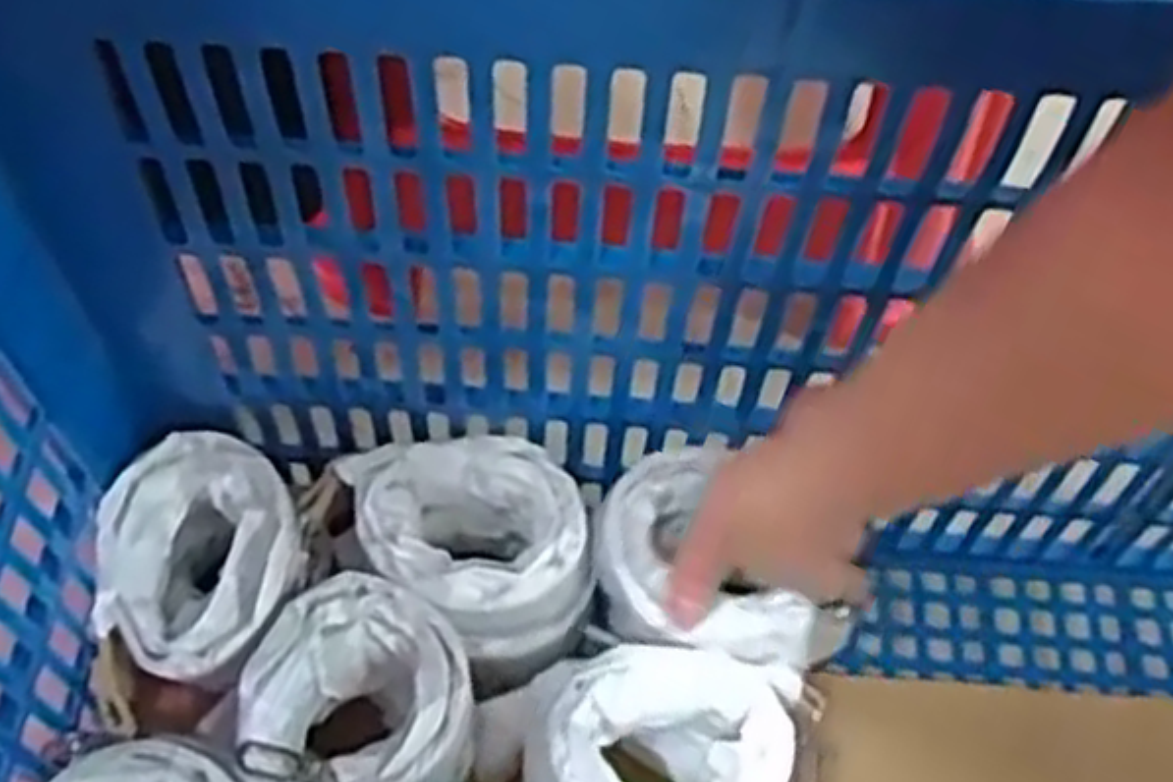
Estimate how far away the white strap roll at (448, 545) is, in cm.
61.1
